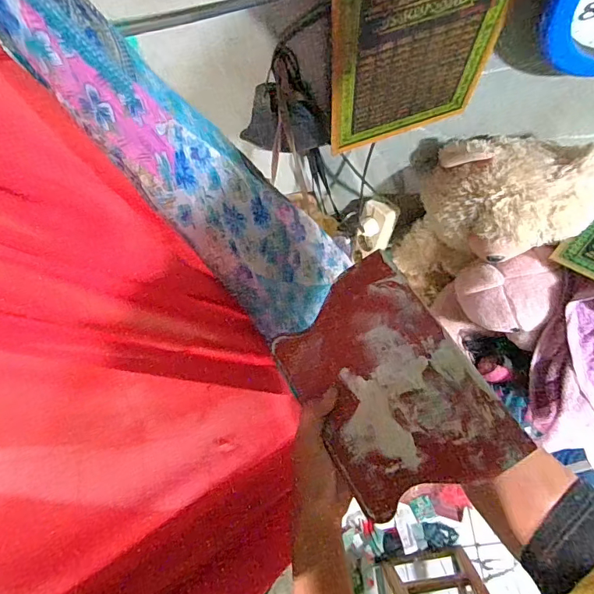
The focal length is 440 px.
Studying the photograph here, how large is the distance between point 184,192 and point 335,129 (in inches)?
10.23

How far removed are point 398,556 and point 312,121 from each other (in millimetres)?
1881

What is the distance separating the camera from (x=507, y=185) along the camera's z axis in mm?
623

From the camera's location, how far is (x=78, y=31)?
29.4cm

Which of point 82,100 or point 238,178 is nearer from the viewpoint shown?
point 82,100

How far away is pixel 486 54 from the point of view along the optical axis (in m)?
0.511

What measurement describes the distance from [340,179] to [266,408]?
0.424 m

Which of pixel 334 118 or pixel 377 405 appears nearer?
pixel 377 405

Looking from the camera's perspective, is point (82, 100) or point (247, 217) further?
point (247, 217)

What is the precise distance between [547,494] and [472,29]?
0.494m

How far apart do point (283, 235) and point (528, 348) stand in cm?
51.4

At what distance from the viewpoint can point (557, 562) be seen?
1.391 feet

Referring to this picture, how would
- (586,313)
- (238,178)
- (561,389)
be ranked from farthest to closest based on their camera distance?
1. (561,389)
2. (586,313)
3. (238,178)

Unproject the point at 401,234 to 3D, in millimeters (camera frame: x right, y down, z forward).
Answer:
(218, -131, 906)

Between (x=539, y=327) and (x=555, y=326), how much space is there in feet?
0.078

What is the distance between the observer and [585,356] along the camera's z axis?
699 millimetres

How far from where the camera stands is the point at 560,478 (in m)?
0.448

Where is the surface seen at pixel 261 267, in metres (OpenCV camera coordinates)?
(-0.037, -0.031, 0.459)

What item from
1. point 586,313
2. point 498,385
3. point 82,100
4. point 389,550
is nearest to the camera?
point 82,100

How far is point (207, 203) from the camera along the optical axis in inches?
15.53

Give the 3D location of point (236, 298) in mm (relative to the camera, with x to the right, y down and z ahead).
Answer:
(-62, 1, 453)

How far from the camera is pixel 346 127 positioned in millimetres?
556

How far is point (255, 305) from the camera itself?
46.6cm
